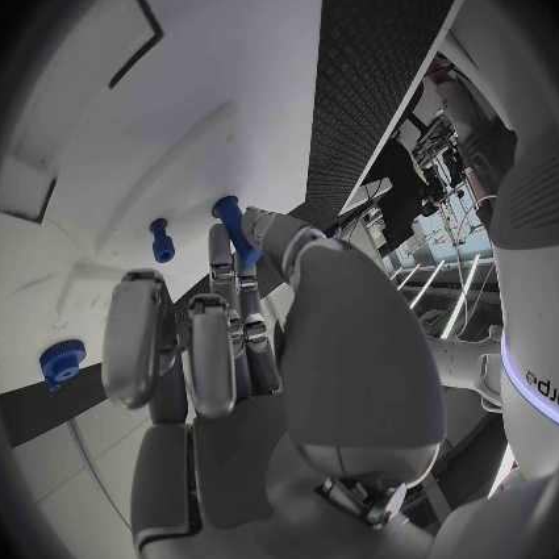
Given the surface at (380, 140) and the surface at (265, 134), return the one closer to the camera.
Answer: The surface at (265, 134).
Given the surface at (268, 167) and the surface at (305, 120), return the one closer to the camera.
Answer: The surface at (305, 120).
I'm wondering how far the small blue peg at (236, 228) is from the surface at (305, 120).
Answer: 8.1 cm.
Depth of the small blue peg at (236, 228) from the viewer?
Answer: 12.0 cm.
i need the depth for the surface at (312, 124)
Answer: 11.6 cm.
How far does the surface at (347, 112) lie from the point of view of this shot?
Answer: 12.3 cm.
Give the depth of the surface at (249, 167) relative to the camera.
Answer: 11.8 cm.
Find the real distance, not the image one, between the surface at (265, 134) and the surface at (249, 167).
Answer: 2.3 cm.
